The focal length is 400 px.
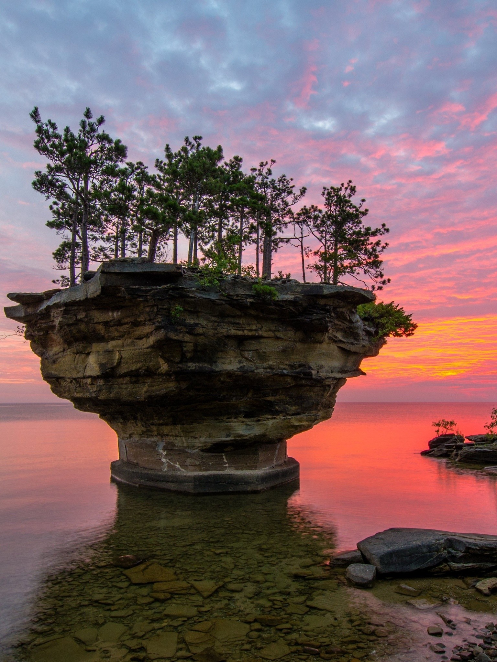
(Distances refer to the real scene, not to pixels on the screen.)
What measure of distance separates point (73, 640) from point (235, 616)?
2.56 metres

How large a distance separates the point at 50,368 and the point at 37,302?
3017mm

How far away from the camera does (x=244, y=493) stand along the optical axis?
1580 centimetres

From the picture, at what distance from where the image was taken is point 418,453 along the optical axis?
32.6 meters

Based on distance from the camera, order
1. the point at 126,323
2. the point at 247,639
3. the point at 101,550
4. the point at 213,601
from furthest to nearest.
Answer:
the point at 126,323 > the point at 101,550 > the point at 213,601 > the point at 247,639

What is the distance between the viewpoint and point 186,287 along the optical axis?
1300 centimetres

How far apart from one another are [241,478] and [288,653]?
1034 centimetres

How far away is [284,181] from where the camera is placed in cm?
2378

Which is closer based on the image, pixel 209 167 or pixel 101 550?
pixel 101 550

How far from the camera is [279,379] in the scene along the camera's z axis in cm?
1540

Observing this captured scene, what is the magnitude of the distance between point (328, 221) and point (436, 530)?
17770mm

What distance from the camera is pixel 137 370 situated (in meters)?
14.2

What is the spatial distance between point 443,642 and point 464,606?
1.45 m

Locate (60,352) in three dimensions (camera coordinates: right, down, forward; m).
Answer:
(-7.91, 0.91, 16.81)

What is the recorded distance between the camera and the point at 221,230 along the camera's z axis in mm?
22516

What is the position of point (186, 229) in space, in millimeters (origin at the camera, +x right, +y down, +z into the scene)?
(-3303, -5424, 21234)

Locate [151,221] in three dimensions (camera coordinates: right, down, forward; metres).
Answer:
(-5.06, -5.69, 20.75)

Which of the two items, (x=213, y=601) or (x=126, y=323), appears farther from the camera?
(x=126, y=323)

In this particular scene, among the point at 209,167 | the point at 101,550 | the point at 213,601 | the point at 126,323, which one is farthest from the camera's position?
the point at 209,167

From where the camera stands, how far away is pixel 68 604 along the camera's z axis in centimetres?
735

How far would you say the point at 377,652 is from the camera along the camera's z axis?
5676mm

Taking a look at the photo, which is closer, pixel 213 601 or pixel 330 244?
pixel 213 601

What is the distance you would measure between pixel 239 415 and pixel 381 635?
10.3m
